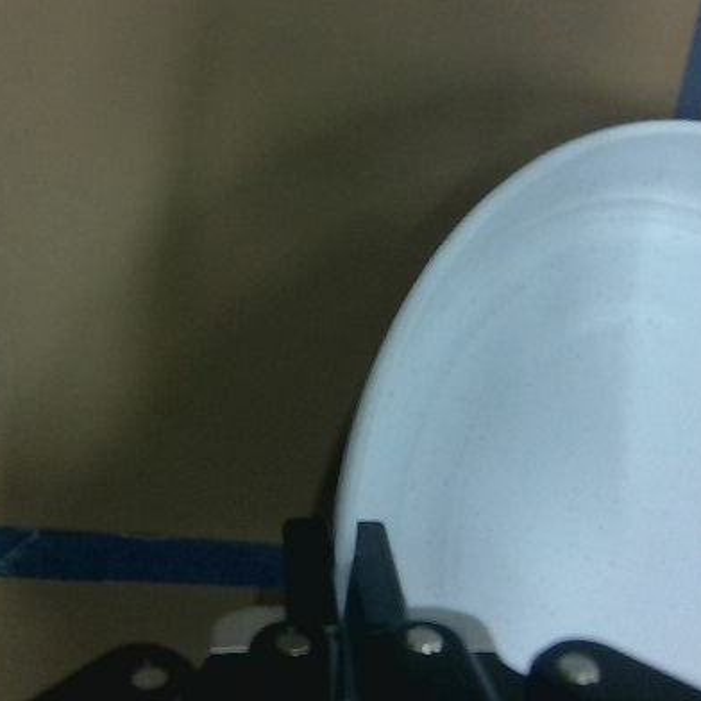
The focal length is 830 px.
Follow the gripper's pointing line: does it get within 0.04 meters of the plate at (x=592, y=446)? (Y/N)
N
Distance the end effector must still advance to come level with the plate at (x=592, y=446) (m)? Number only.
0.05
